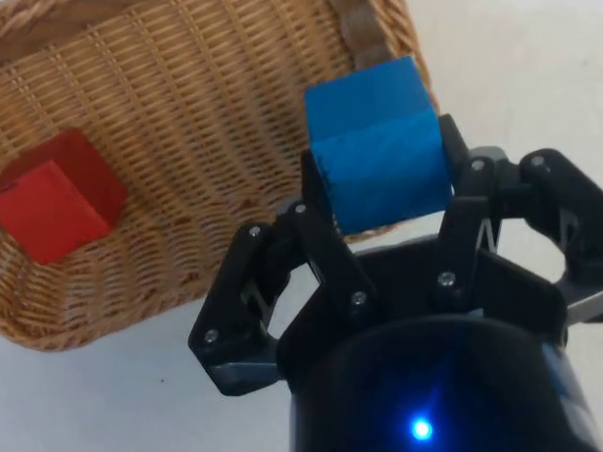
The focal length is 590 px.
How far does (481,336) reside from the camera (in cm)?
11.5

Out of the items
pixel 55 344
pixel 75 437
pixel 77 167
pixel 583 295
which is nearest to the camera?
pixel 583 295

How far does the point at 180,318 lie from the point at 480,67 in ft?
0.89

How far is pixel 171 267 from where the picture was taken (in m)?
0.38

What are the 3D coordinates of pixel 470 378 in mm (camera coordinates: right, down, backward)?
(30, 28, -107)

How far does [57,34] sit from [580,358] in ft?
1.47

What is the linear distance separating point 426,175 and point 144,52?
0.20 m

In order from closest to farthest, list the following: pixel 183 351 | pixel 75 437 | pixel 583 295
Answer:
pixel 583 295, pixel 183 351, pixel 75 437

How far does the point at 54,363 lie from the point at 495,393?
1.414 ft

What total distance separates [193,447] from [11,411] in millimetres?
152

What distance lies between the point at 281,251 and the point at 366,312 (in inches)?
2.12

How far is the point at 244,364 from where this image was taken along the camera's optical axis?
156mm

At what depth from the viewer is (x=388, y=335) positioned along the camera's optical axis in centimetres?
12.1

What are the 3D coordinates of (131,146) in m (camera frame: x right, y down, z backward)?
(-0.103, -0.048, -0.364)

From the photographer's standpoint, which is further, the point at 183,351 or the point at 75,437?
the point at 75,437

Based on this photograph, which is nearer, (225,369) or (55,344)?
(225,369)

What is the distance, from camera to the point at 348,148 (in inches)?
8.14

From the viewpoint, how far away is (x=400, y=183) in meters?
0.21

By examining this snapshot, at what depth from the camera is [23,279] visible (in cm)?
38.3

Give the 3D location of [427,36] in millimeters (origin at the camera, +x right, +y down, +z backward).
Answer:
(73, -110, -353)

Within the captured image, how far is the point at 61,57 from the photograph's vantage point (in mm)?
337

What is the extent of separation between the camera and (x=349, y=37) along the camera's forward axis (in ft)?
1.09
